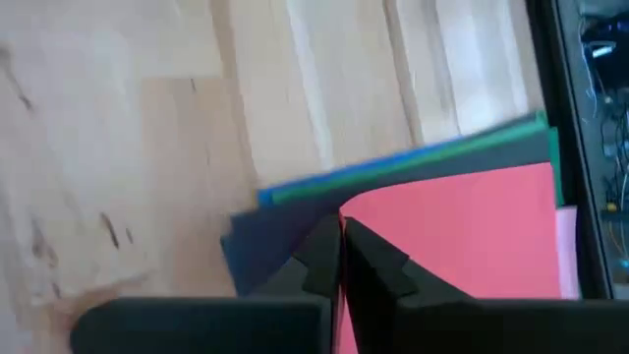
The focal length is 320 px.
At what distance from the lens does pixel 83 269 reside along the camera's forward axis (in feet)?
0.402

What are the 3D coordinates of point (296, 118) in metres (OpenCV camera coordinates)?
(-0.010, -0.032, 0.175)

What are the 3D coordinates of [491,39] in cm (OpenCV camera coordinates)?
(15.7, -12.1, 27.9)

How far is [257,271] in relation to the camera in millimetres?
156

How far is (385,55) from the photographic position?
0.698 ft

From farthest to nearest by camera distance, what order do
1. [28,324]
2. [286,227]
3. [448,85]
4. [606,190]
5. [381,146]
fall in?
[606,190] → [448,85] → [381,146] → [286,227] → [28,324]

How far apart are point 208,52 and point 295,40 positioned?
0.050m

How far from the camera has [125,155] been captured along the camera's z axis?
0.133 m

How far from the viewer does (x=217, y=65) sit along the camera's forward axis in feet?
0.509

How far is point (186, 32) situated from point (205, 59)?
14 millimetres

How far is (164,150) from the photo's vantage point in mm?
141

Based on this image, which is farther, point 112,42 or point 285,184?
point 285,184

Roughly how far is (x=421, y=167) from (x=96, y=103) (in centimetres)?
18.6

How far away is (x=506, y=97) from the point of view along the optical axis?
284 mm

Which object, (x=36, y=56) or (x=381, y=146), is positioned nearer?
(x=36, y=56)

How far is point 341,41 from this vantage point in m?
0.195

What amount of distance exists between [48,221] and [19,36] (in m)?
0.070

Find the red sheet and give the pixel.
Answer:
(452,236)

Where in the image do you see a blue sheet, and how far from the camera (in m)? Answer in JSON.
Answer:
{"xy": [394, 158], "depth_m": 0.209}
